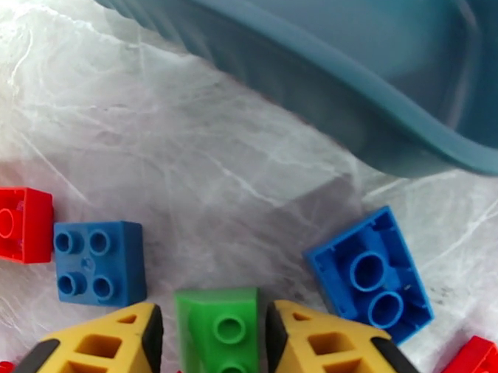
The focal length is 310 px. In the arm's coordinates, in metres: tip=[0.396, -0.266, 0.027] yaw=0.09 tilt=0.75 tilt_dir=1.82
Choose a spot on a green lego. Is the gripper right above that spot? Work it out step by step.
Green lego: at (220, 335)
Spot straight below the gripper: (222, 313)
Gap right in the picture: about 0.001 m
Gap up in the picture: about -0.003 m
Picture right, in the arm's axes = (cos(yaw), sin(yaw)) = (cos(0.09), sin(0.09)) = (0.996, 0.090)
Picture up, in the arm's axes = (-sin(yaw), cos(yaw)) = (-0.090, 0.996)
Move = gap right * picture right + gap up * picture up = 0.001 * (0.996, 0.090) + (-0.003) * (-0.090, 0.996) = (0.001, -0.003) m
New position = tip + move = (0.396, -0.266) + (0.001, -0.003) = (0.397, -0.269) m
Length of the move = sqrt(0.001^2 + (-0.003)^2) = 0.003 m
Lined up (within 0.02 m)? 0.003 < 0.02, so yes
